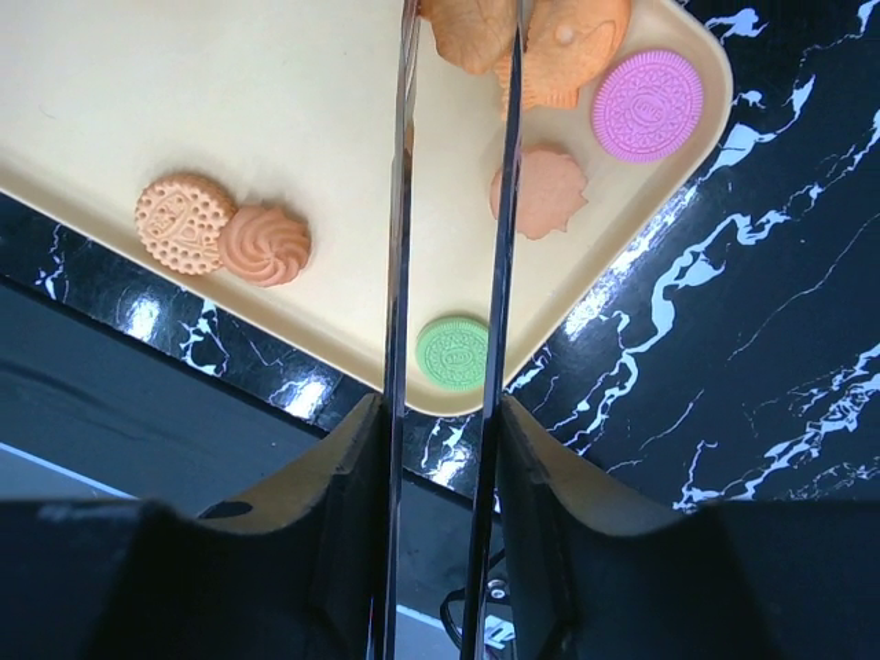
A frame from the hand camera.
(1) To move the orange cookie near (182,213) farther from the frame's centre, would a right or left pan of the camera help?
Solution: right
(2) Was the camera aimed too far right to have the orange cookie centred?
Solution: yes
